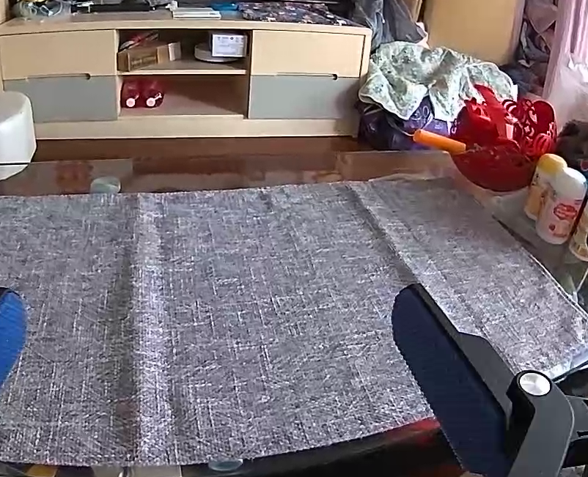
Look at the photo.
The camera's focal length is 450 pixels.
(1) How far does the camera sit from the point at (289, 379), in m? Digits only.
Solution: 0.381
(2) checking depth order, the point at (282, 93) or the point at (234, 293) nearer the camera?
Solution: point at (234, 293)
(3) Is the point at (37, 305) or the point at (548, 63) the nearer one?
Solution: point at (37, 305)
(4) Is the point at (174, 79) further back in the scene than the point at (267, 339)? (yes/no)
Solution: Yes
(5) Straight-line distance, the point at (37, 305) to the point at (289, 379), in m? Digits only.
Solution: 0.254
